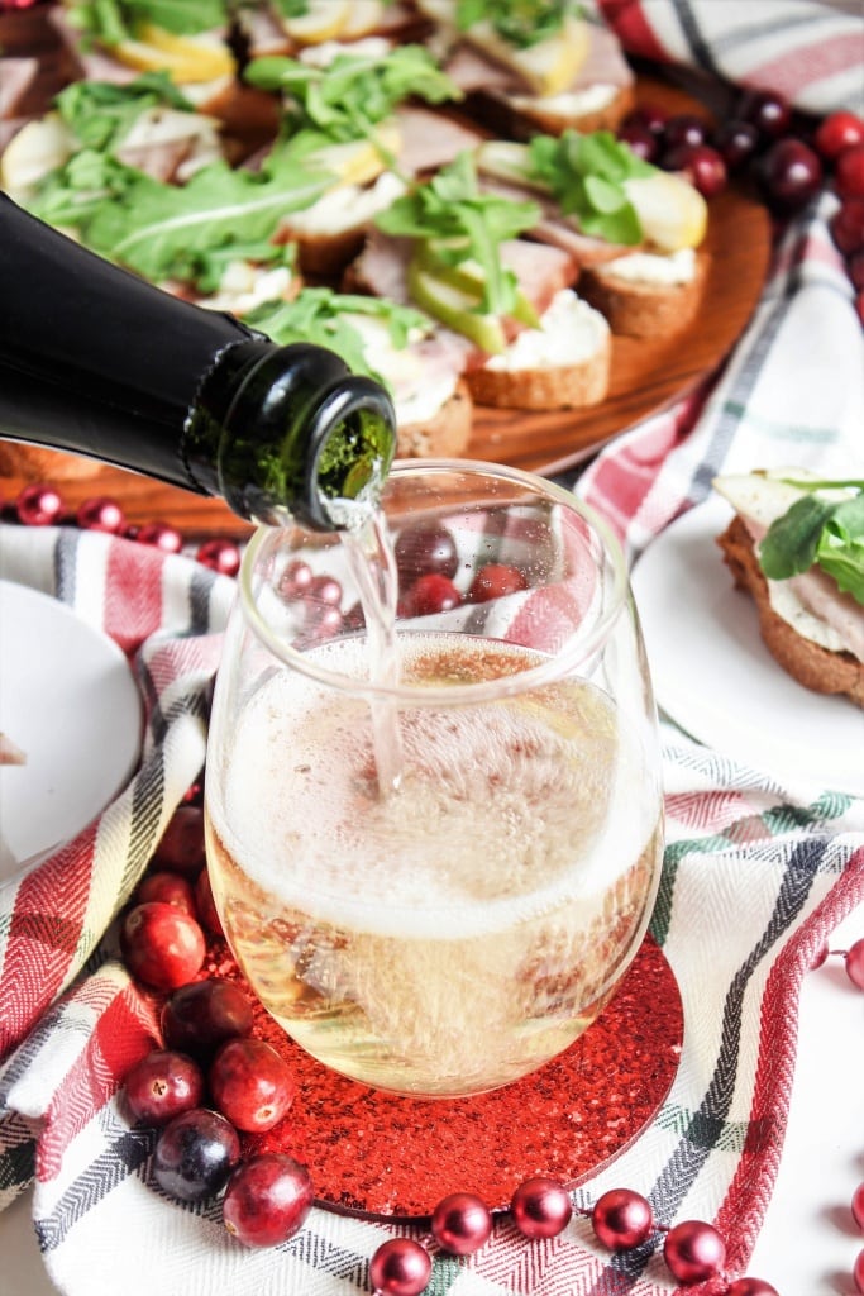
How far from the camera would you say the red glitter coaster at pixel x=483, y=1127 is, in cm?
About 50.1 cm.
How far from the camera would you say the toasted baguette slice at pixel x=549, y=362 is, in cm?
About 71.2 cm.
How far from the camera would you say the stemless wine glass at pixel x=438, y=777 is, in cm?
About 47.6 cm.
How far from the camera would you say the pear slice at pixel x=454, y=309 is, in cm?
About 71.9 cm.
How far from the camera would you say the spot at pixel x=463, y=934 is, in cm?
About 46.0 cm.
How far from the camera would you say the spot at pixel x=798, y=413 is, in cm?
About 69.1 cm.
